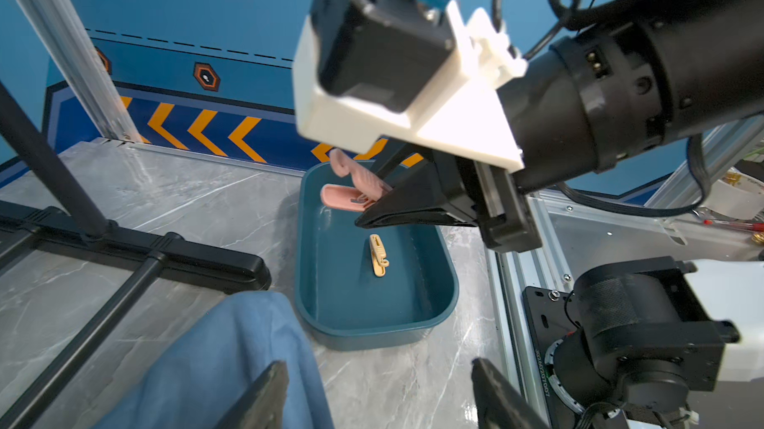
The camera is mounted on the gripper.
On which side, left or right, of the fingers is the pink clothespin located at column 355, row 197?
left
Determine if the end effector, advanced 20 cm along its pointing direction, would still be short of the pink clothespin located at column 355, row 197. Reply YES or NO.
NO
